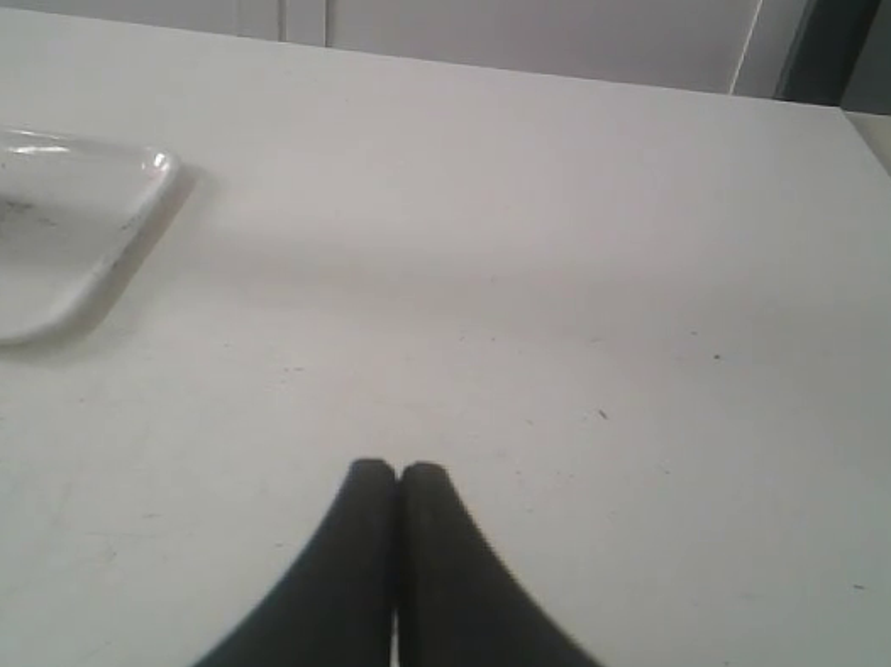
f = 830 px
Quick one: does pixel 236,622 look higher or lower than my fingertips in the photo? lower
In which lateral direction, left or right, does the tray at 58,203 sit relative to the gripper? left
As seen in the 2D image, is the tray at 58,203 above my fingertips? yes
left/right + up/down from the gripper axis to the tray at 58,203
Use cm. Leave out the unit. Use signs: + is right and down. (-18.4, 3.9)
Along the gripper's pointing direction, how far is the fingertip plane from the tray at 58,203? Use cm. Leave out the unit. 35.7
